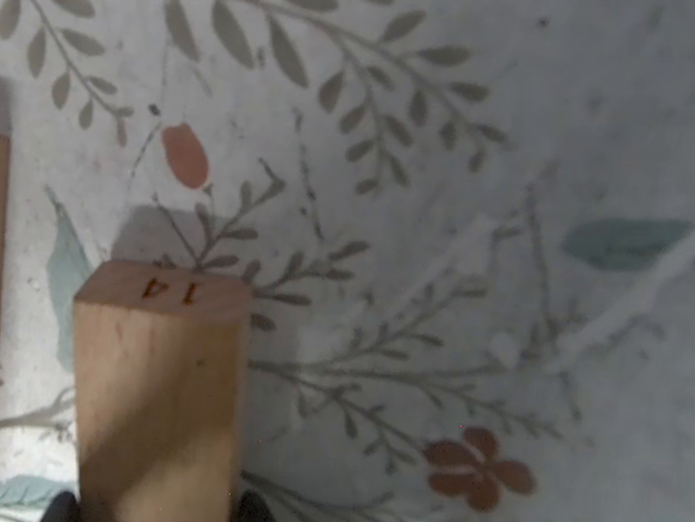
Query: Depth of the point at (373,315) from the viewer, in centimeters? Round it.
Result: 9 cm.
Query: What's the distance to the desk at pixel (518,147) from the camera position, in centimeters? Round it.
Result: 8 cm.
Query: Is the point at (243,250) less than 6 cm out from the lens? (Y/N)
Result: N.
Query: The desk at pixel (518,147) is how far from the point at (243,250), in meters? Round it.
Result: 0.04 m.
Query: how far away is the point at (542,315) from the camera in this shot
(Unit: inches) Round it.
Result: 4 in.
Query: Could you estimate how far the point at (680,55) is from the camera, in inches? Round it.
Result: 3 in.
